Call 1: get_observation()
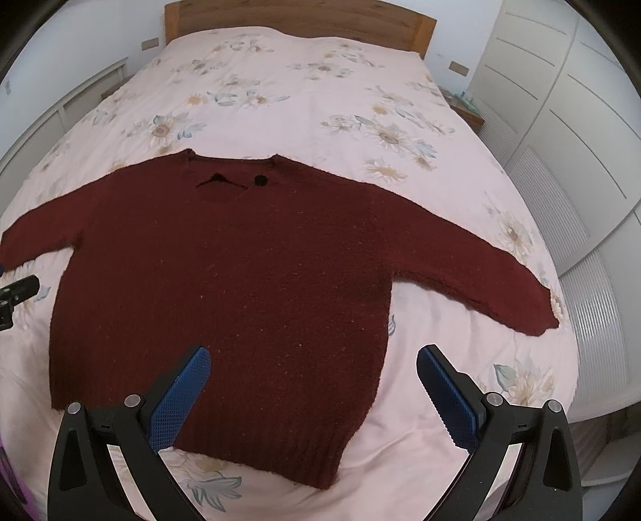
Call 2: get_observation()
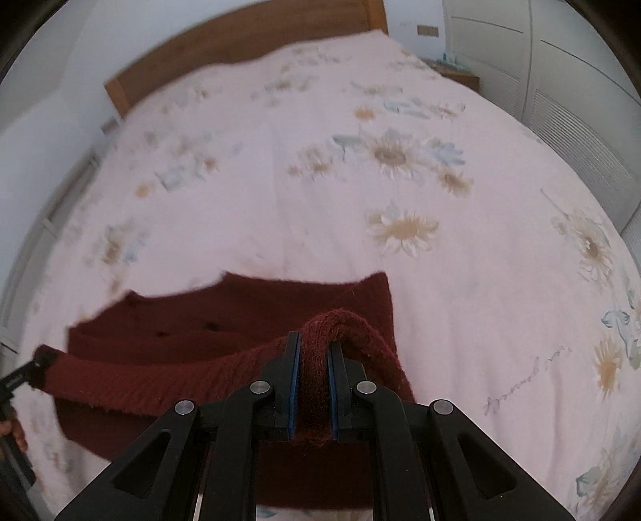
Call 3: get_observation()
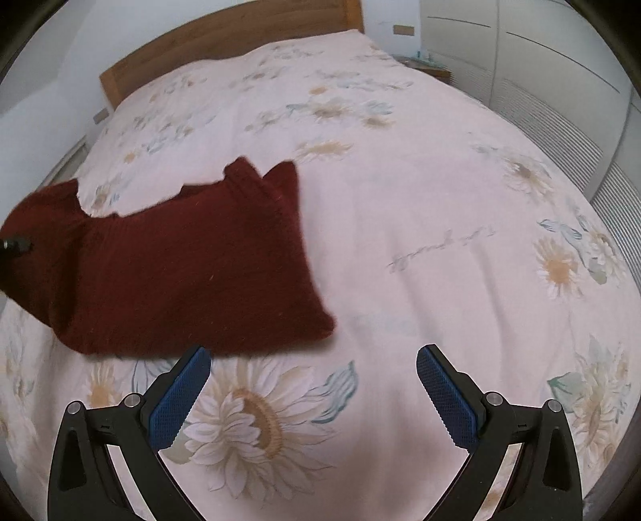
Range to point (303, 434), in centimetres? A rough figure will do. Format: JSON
{"answer_cm": 15}
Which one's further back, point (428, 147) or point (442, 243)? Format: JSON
{"answer": "point (428, 147)"}
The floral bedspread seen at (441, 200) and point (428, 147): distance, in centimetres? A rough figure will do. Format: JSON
{"answer_cm": 13}
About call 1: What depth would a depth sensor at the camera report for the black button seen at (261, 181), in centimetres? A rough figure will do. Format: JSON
{"answer_cm": 36}
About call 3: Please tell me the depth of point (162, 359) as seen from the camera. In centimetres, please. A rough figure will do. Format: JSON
{"answer_cm": 20}
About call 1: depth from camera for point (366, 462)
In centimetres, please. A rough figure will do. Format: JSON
{"answer_cm": 21}
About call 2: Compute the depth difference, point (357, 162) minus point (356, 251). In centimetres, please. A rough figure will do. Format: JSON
{"answer_cm": 9}
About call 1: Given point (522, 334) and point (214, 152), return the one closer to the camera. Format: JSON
{"answer": "point (522, 334)"}
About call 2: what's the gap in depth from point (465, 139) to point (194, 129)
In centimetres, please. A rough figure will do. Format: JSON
{"answer_cm": 28}
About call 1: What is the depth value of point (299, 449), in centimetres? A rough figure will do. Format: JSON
{"answer_cm": 21}
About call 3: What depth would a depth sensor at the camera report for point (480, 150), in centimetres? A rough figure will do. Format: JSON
{"answer_cm": 31}
